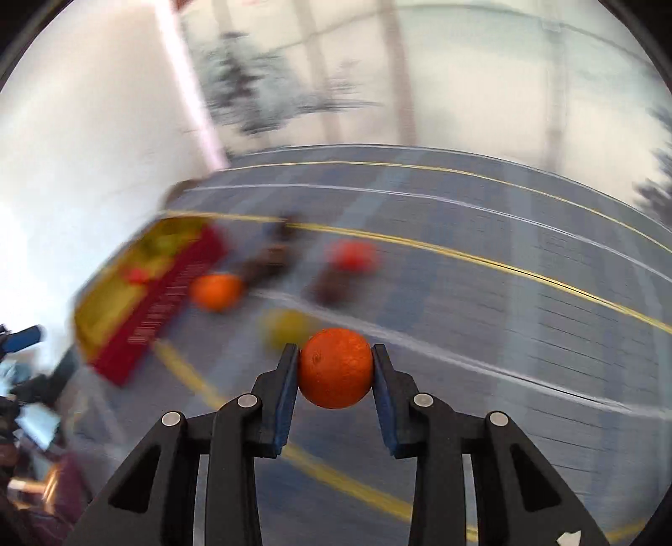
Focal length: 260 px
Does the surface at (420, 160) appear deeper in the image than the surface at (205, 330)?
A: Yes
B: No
A
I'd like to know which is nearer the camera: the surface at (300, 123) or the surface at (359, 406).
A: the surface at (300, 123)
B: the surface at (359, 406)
B
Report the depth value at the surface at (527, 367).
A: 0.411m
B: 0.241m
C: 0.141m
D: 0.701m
C
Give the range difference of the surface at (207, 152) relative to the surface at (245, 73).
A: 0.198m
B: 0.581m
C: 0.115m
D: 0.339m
B
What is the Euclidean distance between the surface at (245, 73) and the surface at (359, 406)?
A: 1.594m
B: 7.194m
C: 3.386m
A
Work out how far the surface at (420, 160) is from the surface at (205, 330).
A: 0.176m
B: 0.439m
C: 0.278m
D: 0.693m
B
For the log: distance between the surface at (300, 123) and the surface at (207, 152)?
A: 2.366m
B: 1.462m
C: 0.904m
C
